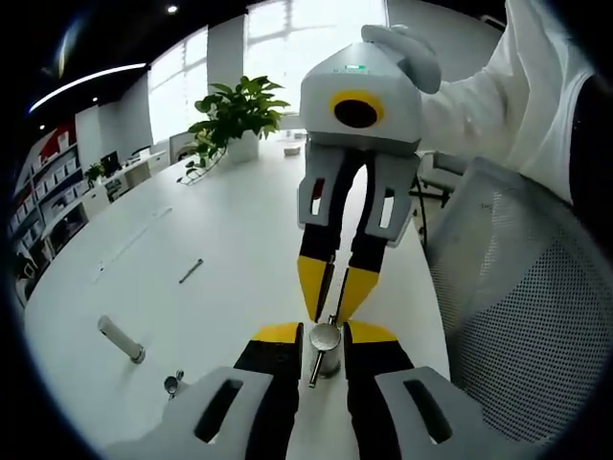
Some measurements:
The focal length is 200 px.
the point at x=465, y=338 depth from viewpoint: 16.4cm
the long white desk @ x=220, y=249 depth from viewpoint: 29.4cm
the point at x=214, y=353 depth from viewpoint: 15.7cm
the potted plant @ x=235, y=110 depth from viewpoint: 61.1cm
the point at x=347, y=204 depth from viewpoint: 40.7cm
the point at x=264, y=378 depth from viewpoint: 5.6cm
